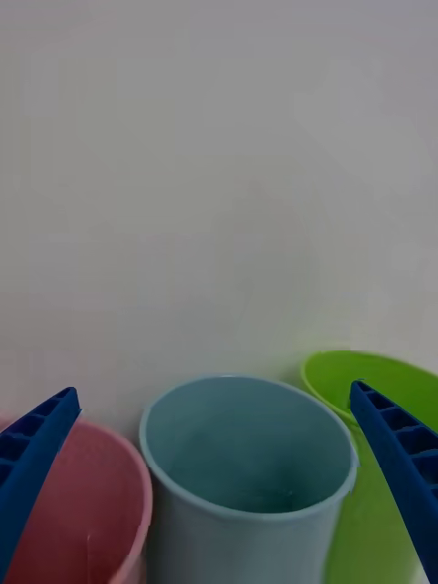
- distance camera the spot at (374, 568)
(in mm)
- Somewhere near 331 millimetres.
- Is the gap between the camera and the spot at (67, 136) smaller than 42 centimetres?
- Yes.
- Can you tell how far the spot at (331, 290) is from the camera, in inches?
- About 16.4 inches.
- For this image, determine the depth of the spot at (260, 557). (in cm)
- Somewhere near 21.6 centimetres.
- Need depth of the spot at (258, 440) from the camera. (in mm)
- Roughly 354 millimetres from the viewpoint.
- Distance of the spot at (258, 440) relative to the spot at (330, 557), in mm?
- Just about 129 millimetres.
